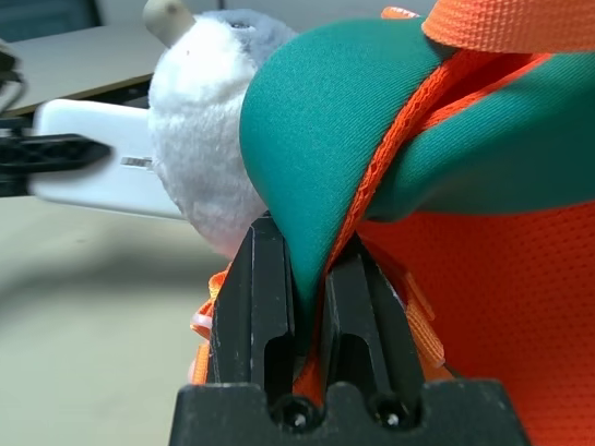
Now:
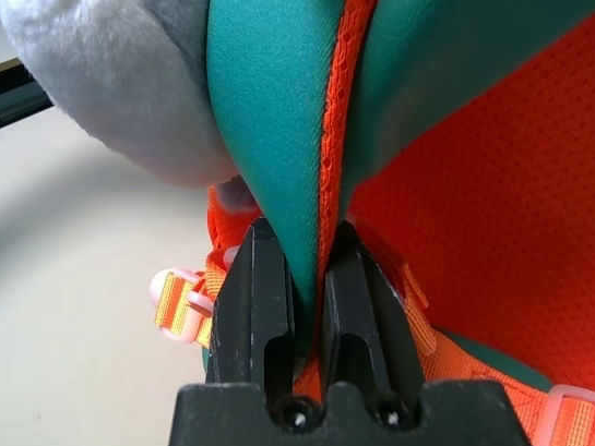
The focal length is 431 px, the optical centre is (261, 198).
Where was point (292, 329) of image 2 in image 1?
on the gripper
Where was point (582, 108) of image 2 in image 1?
hidden
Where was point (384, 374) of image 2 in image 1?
on the gripper
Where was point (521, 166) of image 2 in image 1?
hidden
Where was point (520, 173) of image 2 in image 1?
hidden
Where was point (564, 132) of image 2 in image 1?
hidden
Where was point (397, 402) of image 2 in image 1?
on the gripper
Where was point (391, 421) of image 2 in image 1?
on the gripper
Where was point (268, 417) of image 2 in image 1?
on the gripper
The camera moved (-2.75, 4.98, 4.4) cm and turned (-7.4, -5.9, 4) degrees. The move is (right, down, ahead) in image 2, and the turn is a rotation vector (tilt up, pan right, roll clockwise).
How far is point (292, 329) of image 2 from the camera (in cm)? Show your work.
Match in image 1: it moves with the camera, so can't triangulate
Depth by eye ~ 8.3 cm
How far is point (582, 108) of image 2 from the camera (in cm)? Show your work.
Match in image 1: hidden, so can't triangulate
Depth by eye ~ 12.0 cm
